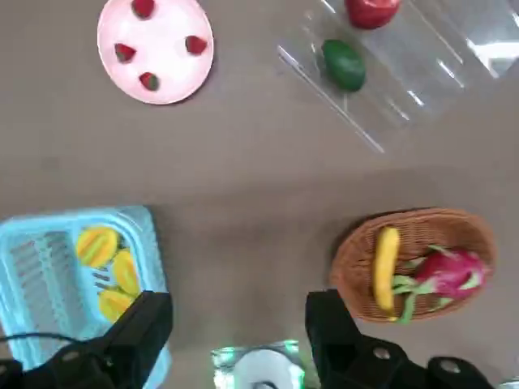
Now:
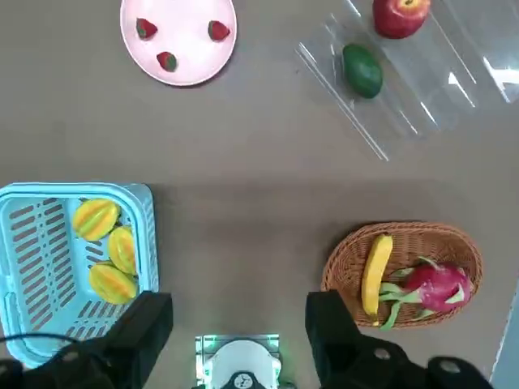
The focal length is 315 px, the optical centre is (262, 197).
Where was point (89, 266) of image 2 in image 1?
[98, 293]
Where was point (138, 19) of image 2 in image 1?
[116, 45]
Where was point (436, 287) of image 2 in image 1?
[449, 274]
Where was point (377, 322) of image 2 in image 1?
[394, 317]
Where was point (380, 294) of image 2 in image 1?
[393, 288]
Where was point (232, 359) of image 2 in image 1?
[251, 370]
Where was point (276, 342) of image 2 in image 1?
[295, 348]
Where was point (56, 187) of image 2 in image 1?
[54, 219]
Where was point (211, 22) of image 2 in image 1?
[187, 37]
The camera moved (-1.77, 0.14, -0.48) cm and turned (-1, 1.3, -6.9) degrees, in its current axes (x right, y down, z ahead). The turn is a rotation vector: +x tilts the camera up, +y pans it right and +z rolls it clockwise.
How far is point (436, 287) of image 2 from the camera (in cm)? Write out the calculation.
Same point in image 1: (449, 274)
Lens distortion: small
With the camera's turn undone = (449, 274) rotated by (1, -1.3, 6.9) degrees = (429, 288)
Disparity in x = 429 - 436 = -7 px, too small to triangulate
Depth by eye: about 62.6 cm
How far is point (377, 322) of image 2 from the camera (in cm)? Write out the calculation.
Same point in image 1: (394, 317)
Lens distortion: small
With the camera's turn undone = (394, 317) rotated by (1, -1.3, 6.9) degrees = (370, 324)
Disparity in x = 370 - 377 = -7 px, too small to triangulate
Depth by eye: about 66.6 cm
